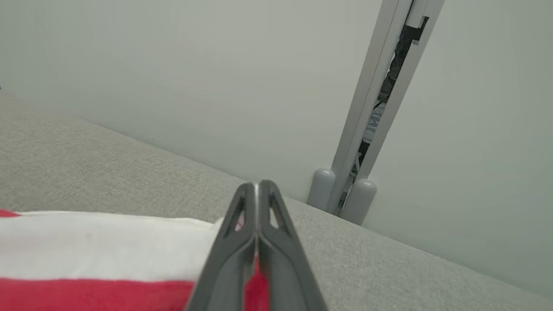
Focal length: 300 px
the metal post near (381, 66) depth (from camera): 43.4 cm.
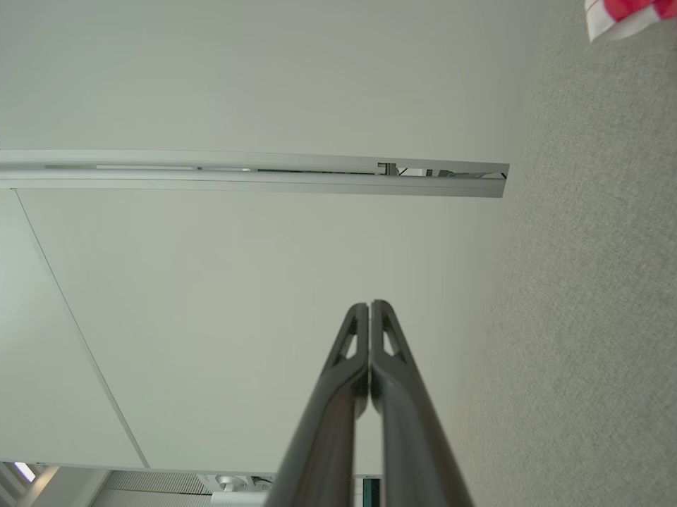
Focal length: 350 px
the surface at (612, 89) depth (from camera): 18.8 cm.
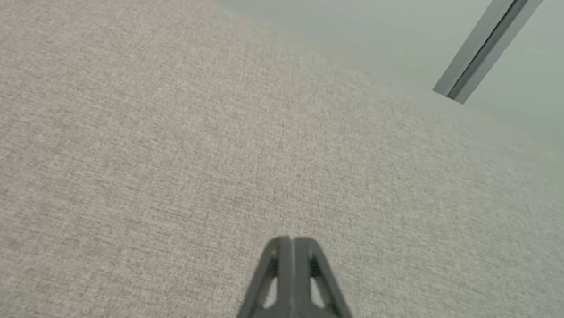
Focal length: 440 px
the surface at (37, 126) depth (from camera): 18.9 cm.
